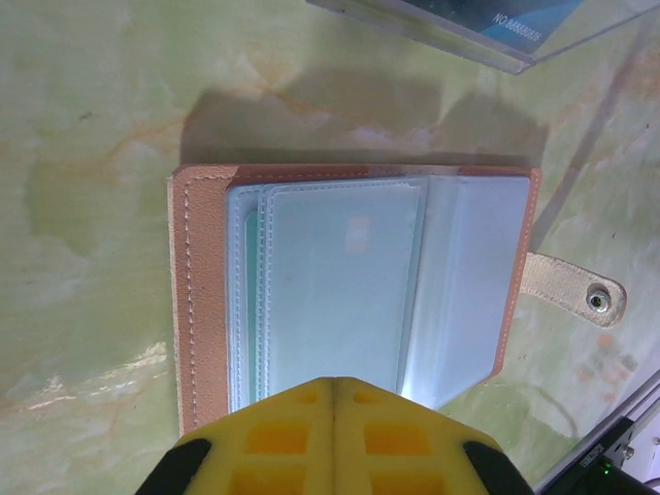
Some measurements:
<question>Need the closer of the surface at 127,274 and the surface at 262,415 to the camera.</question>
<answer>surface at 262,415</answer>
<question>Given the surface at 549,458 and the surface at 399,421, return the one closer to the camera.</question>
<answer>surface at 399,421</answer>
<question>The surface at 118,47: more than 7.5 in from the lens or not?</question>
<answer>no</answer>
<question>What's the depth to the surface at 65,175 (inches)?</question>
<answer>3.2</answer>
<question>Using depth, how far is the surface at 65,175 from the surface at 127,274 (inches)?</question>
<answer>1.0</answer>
